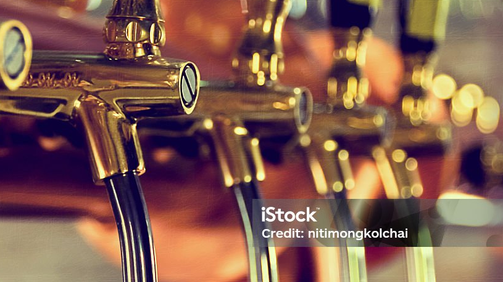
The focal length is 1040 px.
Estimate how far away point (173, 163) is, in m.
0.538
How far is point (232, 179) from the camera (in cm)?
50.4
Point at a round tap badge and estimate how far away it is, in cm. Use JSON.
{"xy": [14, 52], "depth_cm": 38.7}
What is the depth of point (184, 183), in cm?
55.4
